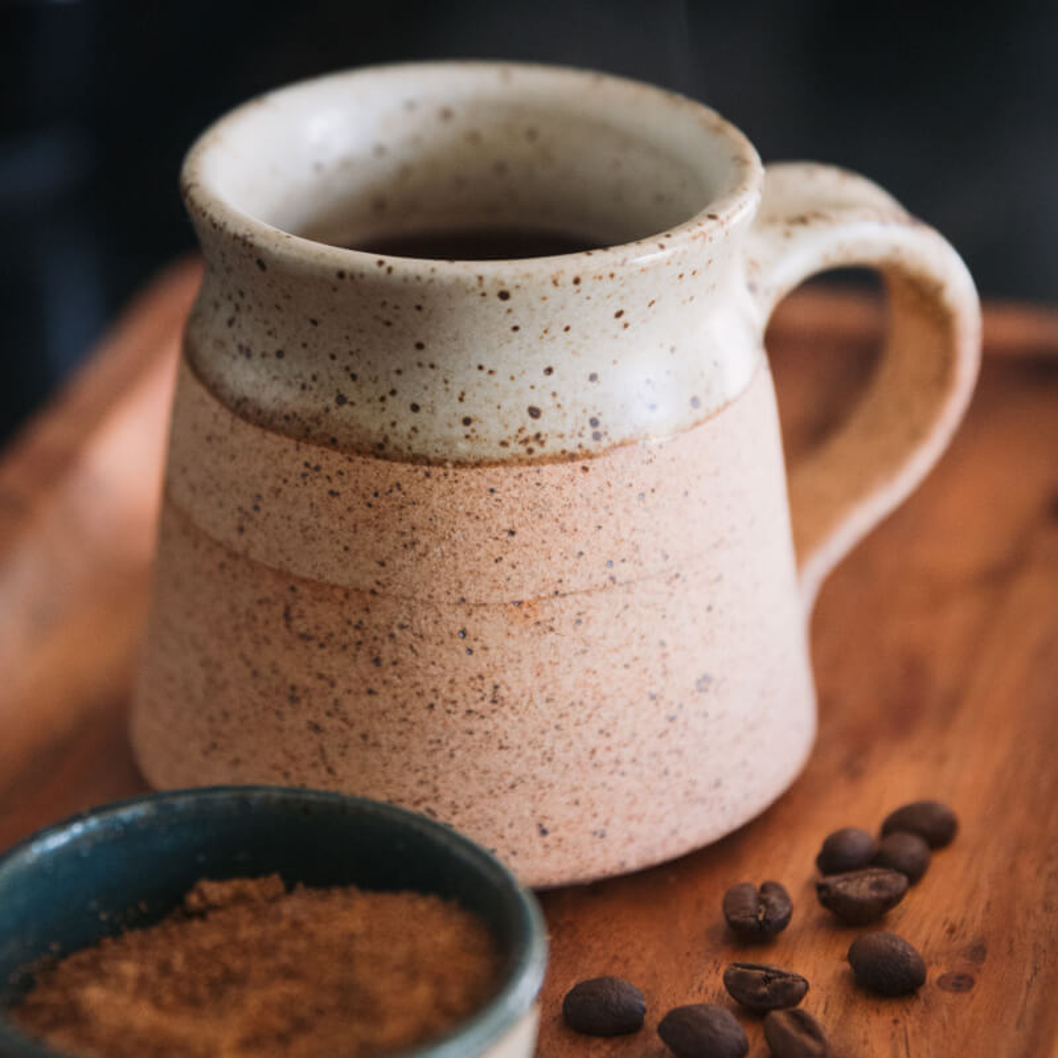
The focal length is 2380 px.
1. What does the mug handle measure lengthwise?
~2.6 in
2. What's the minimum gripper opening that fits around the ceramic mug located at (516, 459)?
~4.0 in
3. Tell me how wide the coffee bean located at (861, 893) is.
~0.3 in
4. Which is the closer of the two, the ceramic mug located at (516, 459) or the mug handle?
the ceramic mug
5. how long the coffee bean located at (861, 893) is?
~0.5 in
